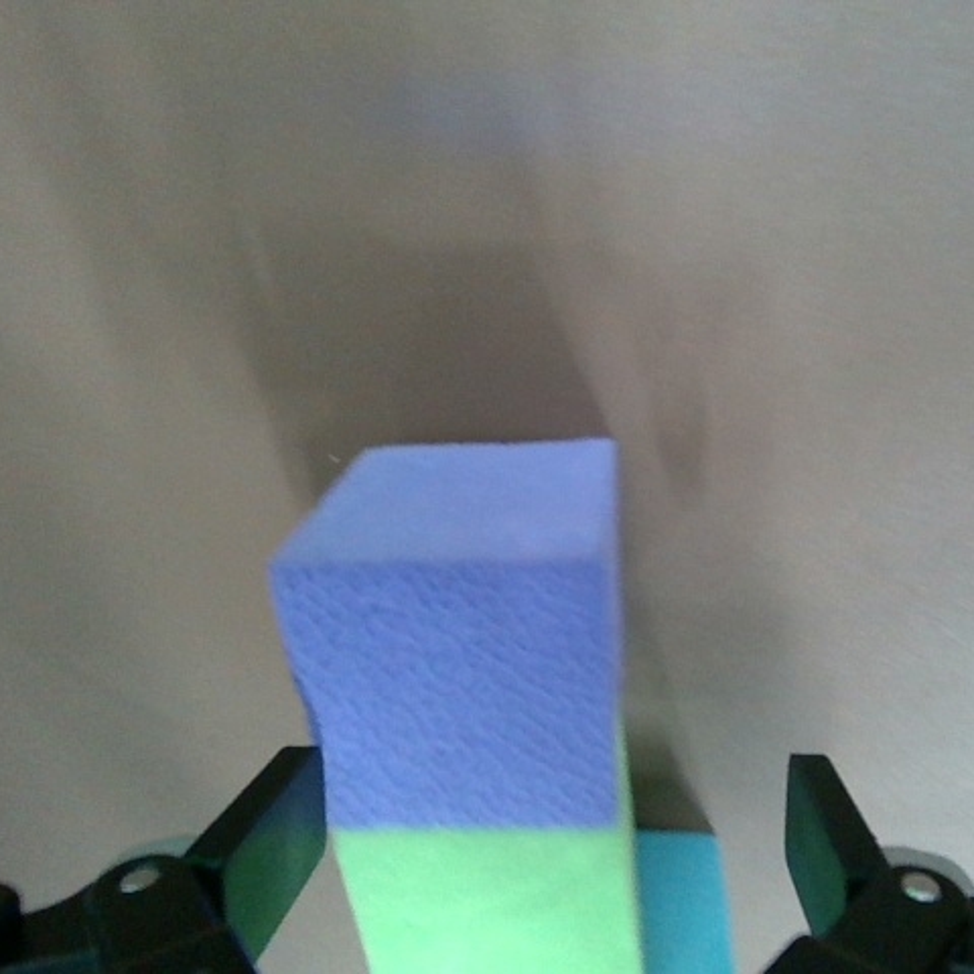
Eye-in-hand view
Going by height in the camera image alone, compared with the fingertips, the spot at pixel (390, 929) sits lower.
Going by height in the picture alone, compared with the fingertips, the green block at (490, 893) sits lower.
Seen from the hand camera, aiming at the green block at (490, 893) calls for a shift down.
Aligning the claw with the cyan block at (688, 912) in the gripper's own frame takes 1.4 inches right and 2.6 inches down.
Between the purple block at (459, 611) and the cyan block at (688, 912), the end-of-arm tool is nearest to the purple block.
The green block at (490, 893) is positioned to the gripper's left.
